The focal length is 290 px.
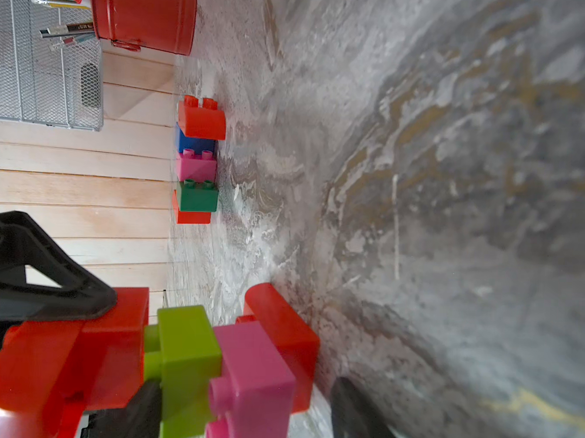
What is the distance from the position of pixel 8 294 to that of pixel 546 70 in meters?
0.154

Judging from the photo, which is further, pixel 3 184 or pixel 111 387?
pixel 3 184

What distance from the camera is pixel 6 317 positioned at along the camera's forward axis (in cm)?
8.9

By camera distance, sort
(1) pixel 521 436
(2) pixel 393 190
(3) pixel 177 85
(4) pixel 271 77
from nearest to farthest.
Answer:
(1) pixel 521 436
(2) pixel 393 190
(4) pixel 271 77
(3) pixel 177 85

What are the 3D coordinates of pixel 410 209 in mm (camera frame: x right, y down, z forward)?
(29, -2, 80)

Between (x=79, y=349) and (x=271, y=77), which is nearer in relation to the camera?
(x=79, y=349)

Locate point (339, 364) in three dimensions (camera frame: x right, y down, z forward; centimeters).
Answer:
(1.5, 4.7, 10.3)

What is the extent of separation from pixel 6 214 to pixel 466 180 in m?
0.173

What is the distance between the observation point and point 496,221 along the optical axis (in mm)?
63

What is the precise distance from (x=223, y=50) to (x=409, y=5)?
0.193 meters

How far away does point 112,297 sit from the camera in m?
0.105

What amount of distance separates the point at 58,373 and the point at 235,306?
0.134m

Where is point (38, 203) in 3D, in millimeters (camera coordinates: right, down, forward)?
(-544, -32, 551)

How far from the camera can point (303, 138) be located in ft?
0.414

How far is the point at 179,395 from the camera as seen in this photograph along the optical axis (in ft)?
0.288

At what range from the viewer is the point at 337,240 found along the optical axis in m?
0.106

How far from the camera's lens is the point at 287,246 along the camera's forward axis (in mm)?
137

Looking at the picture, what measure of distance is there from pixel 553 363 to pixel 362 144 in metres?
0.064

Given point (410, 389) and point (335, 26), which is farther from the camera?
point (335, 26)

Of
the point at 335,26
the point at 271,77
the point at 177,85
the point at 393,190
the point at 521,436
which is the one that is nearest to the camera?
the point at 521,436

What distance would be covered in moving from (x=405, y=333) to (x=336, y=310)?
2.8cm

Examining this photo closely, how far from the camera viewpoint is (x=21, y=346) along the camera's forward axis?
0.079m

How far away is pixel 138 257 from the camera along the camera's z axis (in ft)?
2.193
